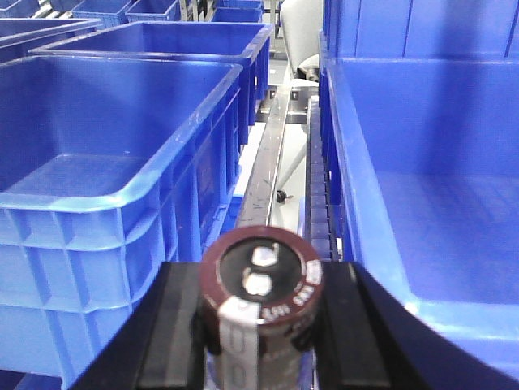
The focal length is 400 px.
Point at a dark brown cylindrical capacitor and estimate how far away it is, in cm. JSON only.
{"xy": [260, 271], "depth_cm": 9.3}
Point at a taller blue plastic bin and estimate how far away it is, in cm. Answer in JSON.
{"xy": [22, 36], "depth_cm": 72.5}
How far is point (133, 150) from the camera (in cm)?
64.2
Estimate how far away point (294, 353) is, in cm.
9.1
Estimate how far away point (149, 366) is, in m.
0.075
